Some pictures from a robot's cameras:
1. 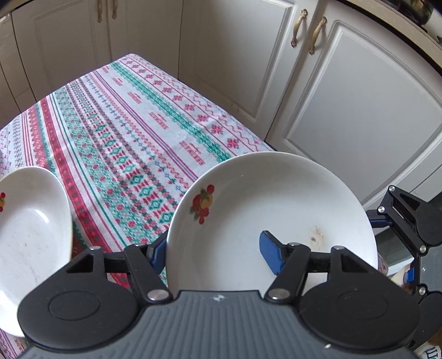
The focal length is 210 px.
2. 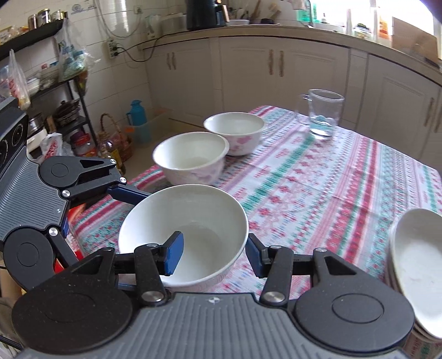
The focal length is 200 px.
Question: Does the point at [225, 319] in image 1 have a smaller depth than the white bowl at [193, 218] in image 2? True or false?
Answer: True

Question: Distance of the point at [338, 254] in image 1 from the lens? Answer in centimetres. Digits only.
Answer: 8.3

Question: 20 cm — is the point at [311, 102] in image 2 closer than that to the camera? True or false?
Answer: False

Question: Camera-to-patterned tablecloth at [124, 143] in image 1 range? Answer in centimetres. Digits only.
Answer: 23.1

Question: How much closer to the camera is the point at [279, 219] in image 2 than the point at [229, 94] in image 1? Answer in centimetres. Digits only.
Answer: 62.7

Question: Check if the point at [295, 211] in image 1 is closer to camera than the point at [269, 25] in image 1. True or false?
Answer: True

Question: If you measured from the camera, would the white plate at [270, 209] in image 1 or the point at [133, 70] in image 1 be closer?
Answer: white plate at [270, 209] in image 1

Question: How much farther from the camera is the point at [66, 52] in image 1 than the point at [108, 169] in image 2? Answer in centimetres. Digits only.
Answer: 32.0

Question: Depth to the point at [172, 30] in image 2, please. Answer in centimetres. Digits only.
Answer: 122.8

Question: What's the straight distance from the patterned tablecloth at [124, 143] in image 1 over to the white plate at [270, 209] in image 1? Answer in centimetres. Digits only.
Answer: 18.5

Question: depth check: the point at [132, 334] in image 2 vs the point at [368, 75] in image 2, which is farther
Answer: point at [368, 75] in image 2

